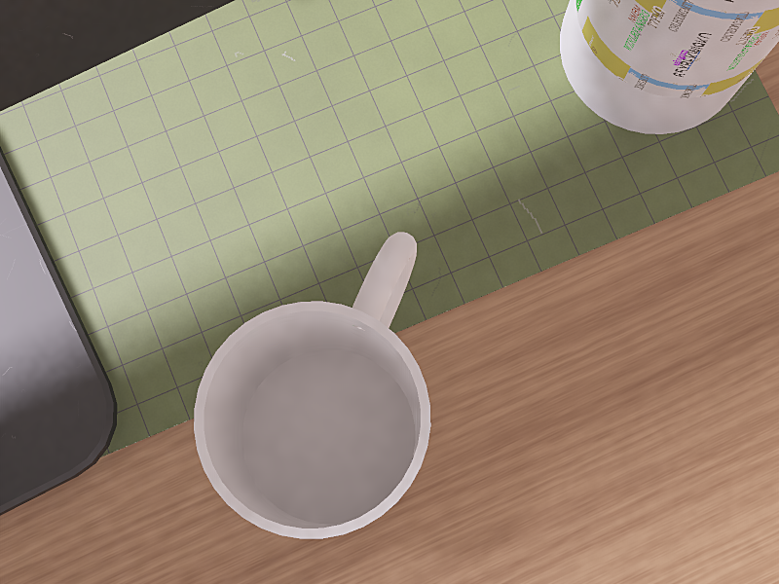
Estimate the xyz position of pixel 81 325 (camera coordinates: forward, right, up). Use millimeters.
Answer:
(420, -118, -13)

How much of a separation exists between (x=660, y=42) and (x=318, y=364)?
0.170m

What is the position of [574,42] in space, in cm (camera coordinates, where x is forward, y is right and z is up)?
(42.1, 7.1, 9.5)

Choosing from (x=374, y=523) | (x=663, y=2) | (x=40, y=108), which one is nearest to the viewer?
(x=663, y=2)

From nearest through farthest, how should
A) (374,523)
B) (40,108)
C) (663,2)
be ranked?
1. (663,2)
2. (374,523)
3. (40,108)

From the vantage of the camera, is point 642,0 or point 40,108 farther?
point 40,108

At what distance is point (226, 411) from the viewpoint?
1.223ft

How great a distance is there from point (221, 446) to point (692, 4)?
203 millimetres

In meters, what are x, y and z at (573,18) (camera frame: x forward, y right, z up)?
(0.417, 0.069, 0.103)

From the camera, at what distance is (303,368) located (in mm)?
420

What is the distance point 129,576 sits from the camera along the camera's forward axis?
41.1 cm

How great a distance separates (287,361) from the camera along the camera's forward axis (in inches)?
16.56

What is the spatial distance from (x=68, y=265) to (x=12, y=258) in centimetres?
2.1

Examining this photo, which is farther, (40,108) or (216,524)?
(40,108)

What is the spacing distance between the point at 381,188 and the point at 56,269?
0.130 m

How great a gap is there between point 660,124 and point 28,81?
0.797 feet

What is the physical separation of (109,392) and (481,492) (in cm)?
14.5

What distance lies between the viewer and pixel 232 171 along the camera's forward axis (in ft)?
1.441

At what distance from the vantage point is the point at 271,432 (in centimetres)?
41.6

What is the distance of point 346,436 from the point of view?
415 mm

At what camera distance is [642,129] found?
0.439m

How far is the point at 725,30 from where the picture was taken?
1.133 ft
